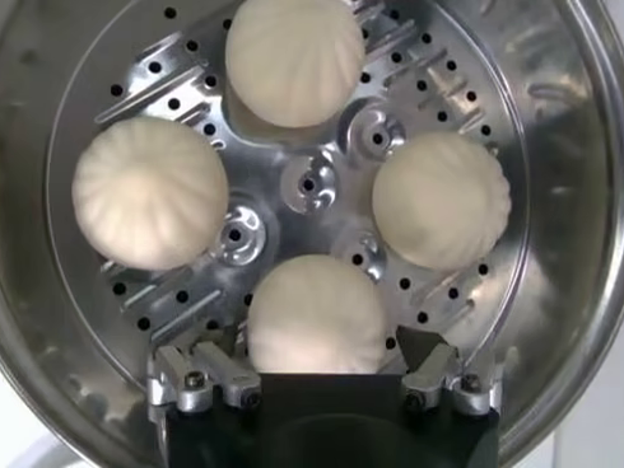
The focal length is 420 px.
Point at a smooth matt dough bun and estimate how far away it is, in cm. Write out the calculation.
Position in the image: (150, 188)
Endpoints: (73, 193), (227, 193)
Size in the image = 227 - 73 = 154 px
Real size ≈ 7.1 cm
Distance = focal length · real size / size in the image = 420 · 7.1 / 154 = 19.4 cm
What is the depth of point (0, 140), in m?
0.179
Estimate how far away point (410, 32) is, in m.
0.252
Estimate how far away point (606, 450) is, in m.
0.367
